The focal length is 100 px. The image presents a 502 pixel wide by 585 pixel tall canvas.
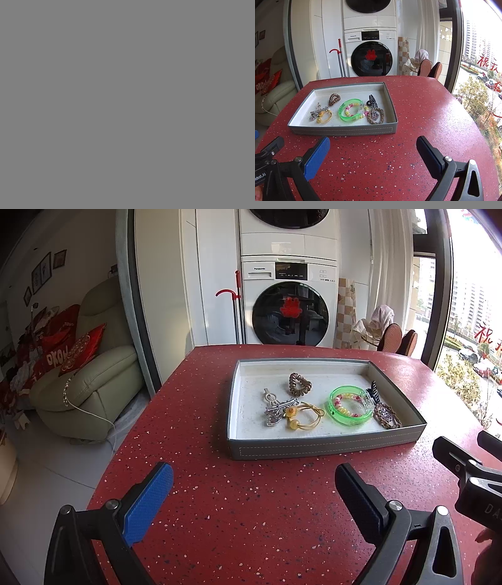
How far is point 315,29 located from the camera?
0.727 m

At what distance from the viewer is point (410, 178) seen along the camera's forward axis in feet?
0.458

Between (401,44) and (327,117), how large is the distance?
121.9 centimetres

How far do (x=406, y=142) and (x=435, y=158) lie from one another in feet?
0.493

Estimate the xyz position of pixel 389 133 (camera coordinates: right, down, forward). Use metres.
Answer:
(0.027, 0.077, 0.229)

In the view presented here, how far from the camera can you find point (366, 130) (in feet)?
0.697

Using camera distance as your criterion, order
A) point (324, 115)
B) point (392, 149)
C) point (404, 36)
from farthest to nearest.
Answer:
1. point (404, 36)
2. point (324, 115)
3. point (392, 149)

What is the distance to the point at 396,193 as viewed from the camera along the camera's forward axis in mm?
118

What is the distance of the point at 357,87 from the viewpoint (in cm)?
38.2

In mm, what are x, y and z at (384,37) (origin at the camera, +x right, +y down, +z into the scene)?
(77, -720, 1006)

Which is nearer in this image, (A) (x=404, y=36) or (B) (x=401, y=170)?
(B) (x=401, y=170)

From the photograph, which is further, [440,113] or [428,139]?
[440,113]

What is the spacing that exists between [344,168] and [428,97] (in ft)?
1.171

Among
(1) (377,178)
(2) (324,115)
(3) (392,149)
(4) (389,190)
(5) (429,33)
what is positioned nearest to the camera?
(4) (389,190)

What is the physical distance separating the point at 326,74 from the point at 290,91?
508 millimetres

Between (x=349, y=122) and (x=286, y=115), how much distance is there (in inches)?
11.36

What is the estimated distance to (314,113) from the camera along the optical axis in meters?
0.267

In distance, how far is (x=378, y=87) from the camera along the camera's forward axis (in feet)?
1.277

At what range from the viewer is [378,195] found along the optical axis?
115 mm

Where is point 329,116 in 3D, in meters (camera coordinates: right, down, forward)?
(-0.142, 0.045, 0.272)

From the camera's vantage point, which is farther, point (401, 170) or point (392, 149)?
point (392, 149)

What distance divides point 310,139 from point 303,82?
103.6cm

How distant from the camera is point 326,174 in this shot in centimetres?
13.9
